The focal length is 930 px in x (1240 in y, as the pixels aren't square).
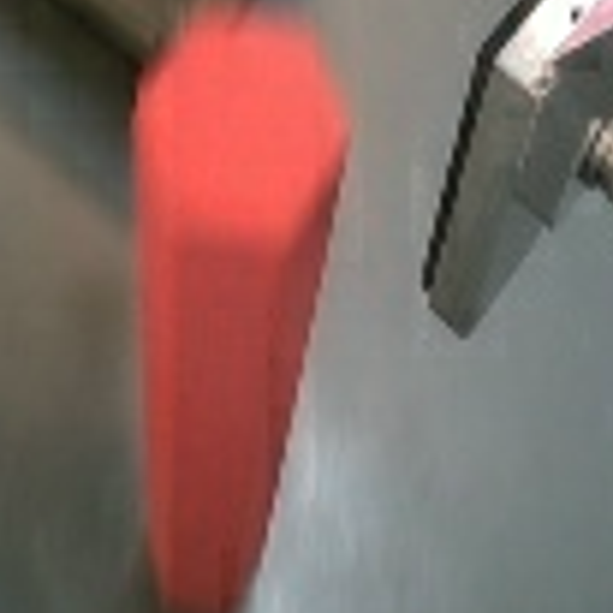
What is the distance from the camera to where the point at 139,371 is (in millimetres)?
286

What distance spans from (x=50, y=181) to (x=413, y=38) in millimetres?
140

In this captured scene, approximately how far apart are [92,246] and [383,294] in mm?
96

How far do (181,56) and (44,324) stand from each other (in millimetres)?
162

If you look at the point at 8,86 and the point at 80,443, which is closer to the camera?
the point at 80,443

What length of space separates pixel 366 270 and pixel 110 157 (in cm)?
9.2

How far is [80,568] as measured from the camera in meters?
0.262

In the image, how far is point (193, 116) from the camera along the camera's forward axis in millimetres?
138

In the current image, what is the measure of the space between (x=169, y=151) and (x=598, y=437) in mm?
201

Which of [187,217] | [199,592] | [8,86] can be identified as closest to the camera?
[187,217]

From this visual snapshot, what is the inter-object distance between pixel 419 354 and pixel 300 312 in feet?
0.479

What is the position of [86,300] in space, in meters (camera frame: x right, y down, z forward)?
(-0.071, -0.001, 0.292)

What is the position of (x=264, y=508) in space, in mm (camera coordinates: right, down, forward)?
(-10, 35, 221)

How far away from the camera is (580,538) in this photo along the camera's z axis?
0.285 meters

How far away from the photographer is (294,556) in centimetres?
27.2

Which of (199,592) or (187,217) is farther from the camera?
(199,592)

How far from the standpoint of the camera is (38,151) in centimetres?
31.1

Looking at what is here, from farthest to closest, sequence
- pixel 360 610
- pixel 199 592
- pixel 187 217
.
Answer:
1. pixel 360 610
2. pixel 199 592
3. pixel 187 217

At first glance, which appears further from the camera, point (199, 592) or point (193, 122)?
point (199, 592)

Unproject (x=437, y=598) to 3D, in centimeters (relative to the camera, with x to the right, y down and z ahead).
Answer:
(3.6, 6.1, 27.3)

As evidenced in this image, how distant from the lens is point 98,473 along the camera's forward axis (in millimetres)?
273

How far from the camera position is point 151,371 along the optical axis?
17.3cm

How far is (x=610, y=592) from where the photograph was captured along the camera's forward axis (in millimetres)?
280
